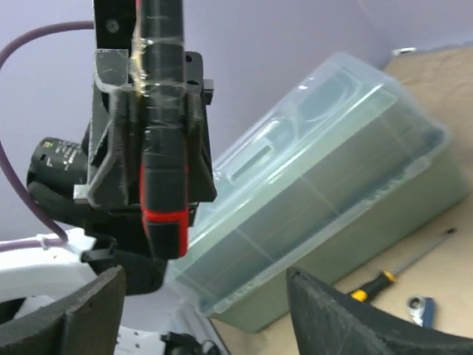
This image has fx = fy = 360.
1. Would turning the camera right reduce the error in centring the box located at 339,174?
Yes.
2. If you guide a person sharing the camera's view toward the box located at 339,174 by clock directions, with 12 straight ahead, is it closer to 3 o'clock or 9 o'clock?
3 o'clock.
